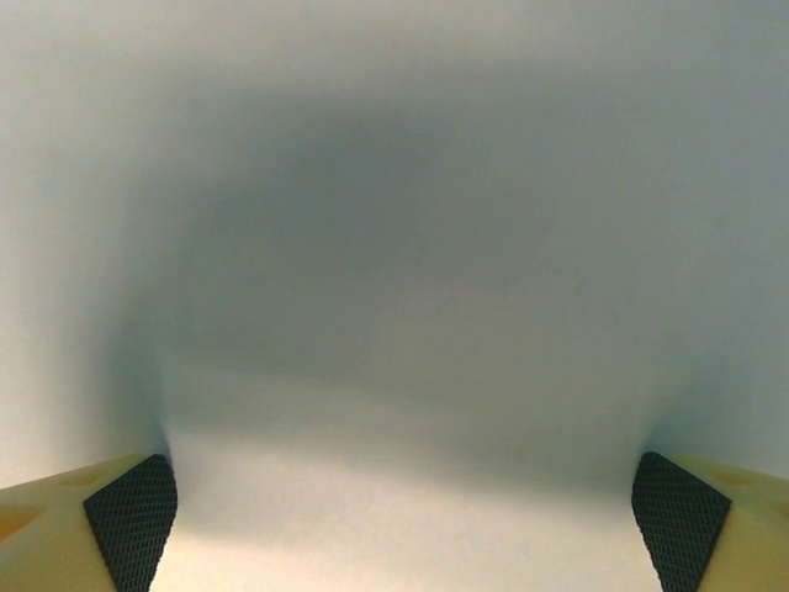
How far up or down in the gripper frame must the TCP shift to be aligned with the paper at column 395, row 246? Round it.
4 cm up.
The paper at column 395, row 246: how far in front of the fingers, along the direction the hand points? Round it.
Roughly 1 cm.
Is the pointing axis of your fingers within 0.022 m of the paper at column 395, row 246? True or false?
false
